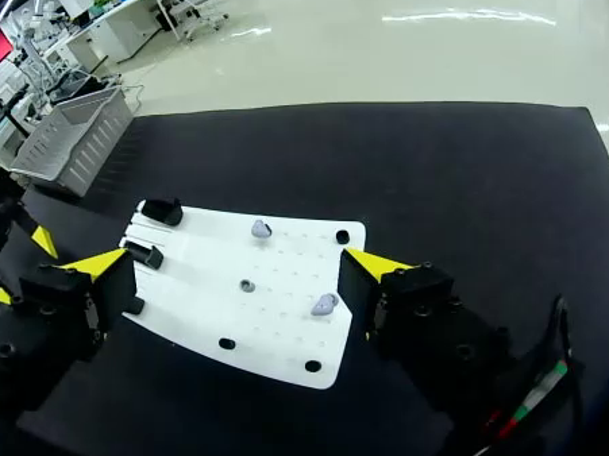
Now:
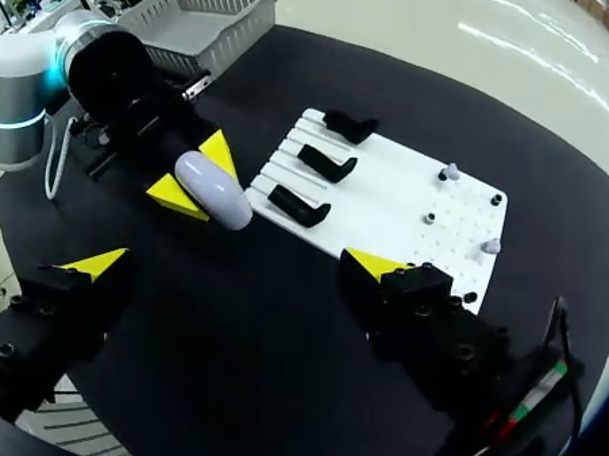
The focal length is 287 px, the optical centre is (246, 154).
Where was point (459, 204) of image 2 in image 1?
[291, 256]
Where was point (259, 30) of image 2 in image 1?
[116, 131]
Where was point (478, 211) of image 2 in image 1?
[319, 257]
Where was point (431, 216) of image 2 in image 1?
[245, 283]
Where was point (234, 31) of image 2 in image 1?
[87, 144]
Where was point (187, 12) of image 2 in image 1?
[75, 126]
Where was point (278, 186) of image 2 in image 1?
hidden
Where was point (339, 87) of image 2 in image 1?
[172, 167]
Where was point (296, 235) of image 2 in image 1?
[135, 322]
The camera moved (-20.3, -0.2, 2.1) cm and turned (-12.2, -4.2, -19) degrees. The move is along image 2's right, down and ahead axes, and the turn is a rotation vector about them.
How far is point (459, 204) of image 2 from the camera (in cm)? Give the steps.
In image 1: (291, 256)
Lens distortion: too large to triangulate
Depth by eye ≈ 25.1 cm
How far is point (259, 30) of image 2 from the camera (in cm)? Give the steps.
In image 1: (116, 131)
Lens distortion: too large to triangulate
Depth by eye ≈ 51.1 cm
